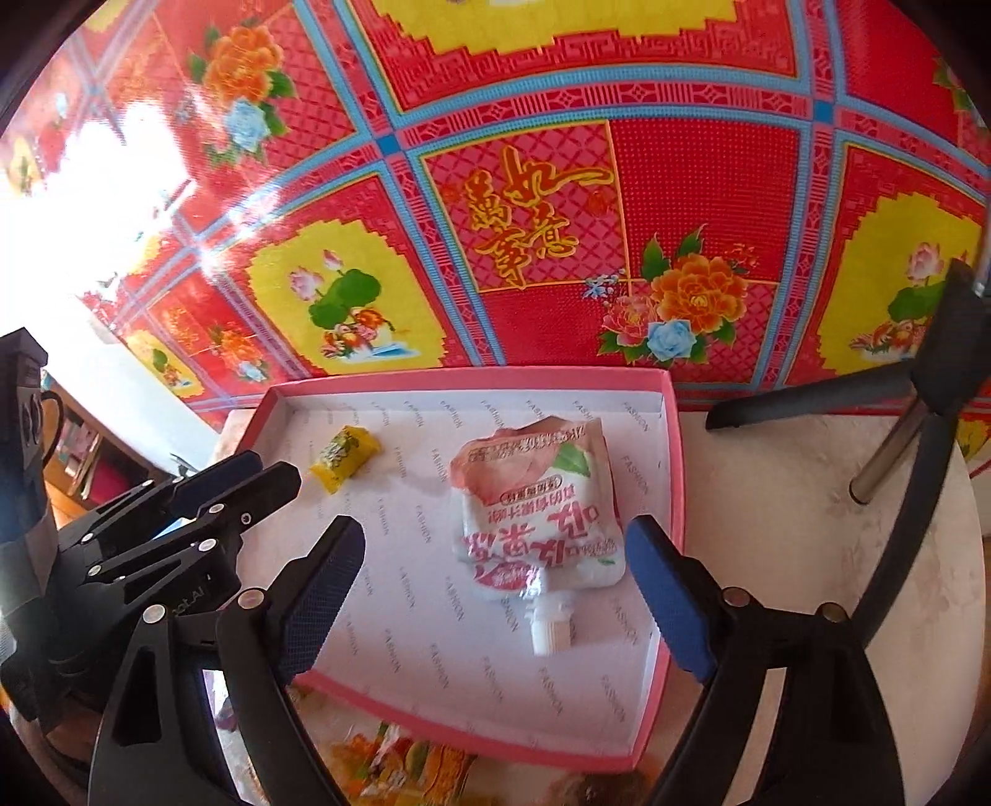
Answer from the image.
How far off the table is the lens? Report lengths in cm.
approximately 17.3 cm

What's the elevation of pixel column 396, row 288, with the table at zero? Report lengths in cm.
approximately 8.9 cm

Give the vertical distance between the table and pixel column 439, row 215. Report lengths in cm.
approximately 12.1 cm

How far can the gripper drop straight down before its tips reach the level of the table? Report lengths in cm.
approximately 5.1 cm

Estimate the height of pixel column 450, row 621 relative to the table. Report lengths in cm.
approximately 0.0 cm

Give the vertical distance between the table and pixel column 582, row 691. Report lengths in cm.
approximately 0.0 cm

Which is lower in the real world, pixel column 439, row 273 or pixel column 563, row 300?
pixel column 563, row 300

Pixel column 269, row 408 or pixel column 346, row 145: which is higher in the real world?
pixel column 346, row 145

